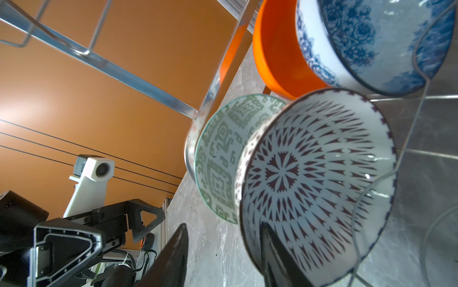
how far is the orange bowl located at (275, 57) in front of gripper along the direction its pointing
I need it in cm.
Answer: 10.9 cm
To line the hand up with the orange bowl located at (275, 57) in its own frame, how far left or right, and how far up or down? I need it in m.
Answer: right 0.052 m; up 0.084 m
